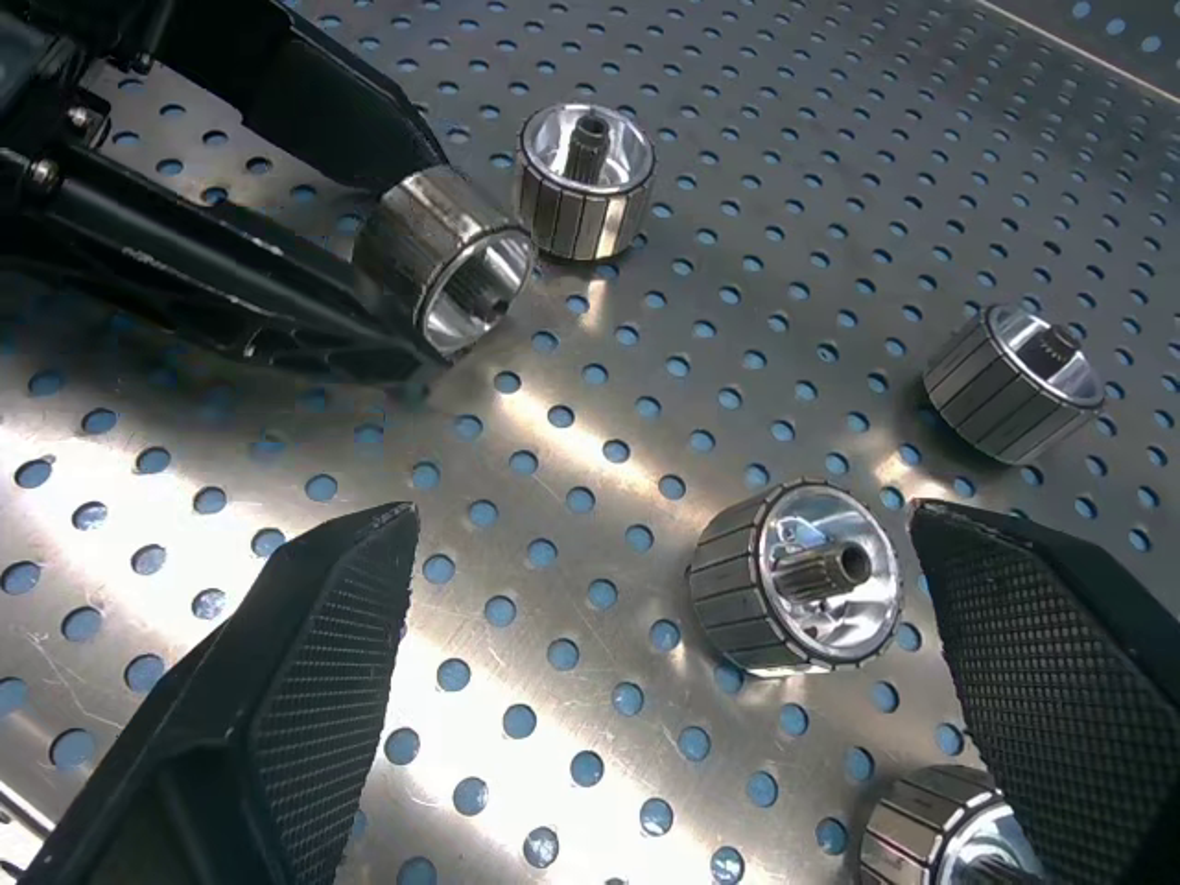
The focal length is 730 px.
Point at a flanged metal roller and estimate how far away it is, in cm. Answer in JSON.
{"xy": [793, 572], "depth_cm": 13.4}
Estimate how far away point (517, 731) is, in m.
0.14
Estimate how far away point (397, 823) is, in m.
0.13
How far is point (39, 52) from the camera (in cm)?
11.4
